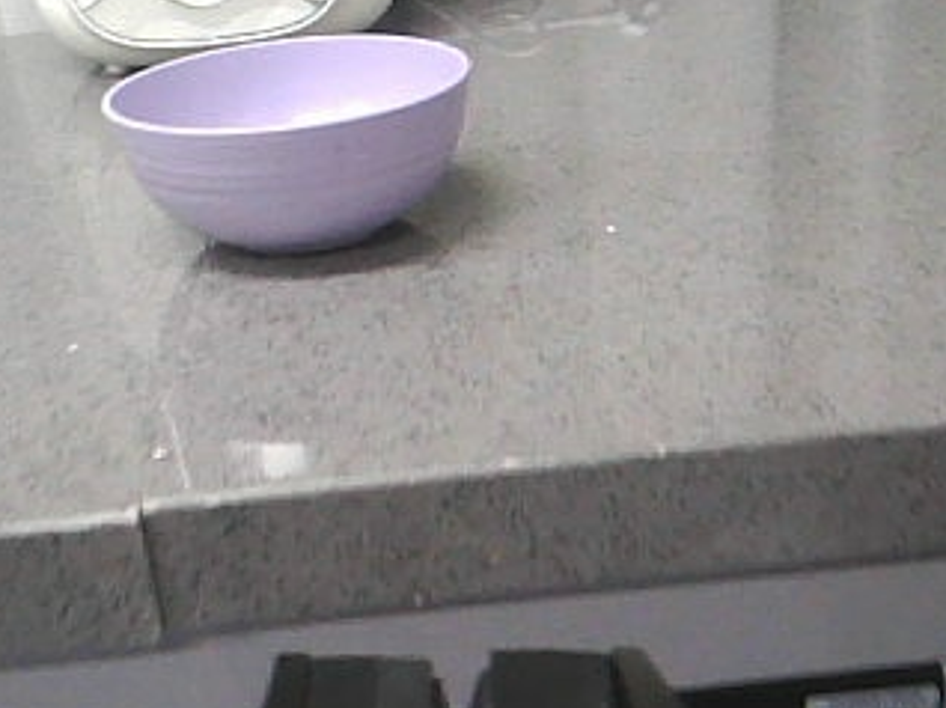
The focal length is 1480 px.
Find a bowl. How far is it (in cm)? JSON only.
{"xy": [284, 147], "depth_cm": 48.3}
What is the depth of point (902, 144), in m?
0.60
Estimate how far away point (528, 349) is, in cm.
44.6
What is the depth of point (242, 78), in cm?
59.0
